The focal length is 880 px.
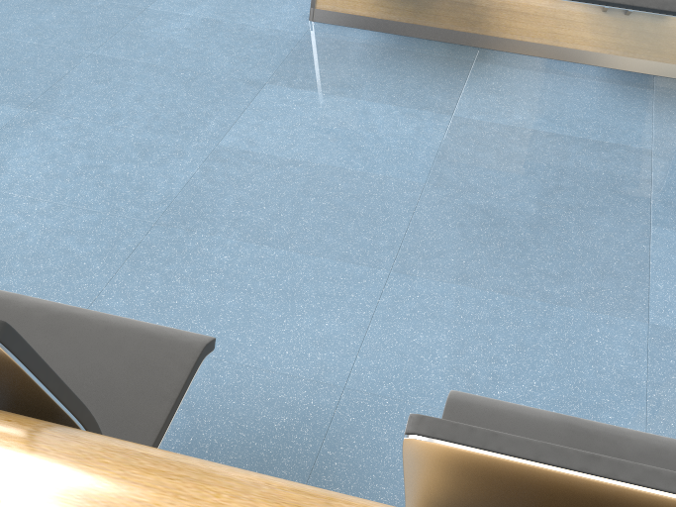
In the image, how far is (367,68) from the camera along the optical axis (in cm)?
359

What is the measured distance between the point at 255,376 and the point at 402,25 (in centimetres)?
215

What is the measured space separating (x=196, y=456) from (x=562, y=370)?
95 cm

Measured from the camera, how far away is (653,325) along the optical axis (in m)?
2.39

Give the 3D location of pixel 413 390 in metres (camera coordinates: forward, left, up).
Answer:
(2.17, -0.19, -0.34)

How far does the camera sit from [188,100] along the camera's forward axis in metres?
3.33

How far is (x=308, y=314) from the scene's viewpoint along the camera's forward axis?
7.84ft

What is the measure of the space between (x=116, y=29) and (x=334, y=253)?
179cm

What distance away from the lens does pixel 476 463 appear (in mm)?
920

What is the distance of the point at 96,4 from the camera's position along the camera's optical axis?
4.00 m

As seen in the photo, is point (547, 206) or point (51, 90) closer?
point (547, 206)

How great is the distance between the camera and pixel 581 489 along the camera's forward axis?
0.90 m

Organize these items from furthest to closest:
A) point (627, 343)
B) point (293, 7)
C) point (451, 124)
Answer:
point (293, 7) → point (451, 124) → point (627, 343)

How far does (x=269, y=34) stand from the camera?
12.5 feet

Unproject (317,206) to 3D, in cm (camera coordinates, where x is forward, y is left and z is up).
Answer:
(280, 6, 15)

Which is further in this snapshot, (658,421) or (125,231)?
(125,231)

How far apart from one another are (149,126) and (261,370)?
4.26ft

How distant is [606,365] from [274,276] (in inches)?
37.2

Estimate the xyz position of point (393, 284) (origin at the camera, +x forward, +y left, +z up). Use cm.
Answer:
(250, -16, -9)

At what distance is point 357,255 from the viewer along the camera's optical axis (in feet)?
8.53

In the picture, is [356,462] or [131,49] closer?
[356,462]

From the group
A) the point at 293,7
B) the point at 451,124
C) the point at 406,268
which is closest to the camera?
the point at 406,268

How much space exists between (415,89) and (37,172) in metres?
1.44
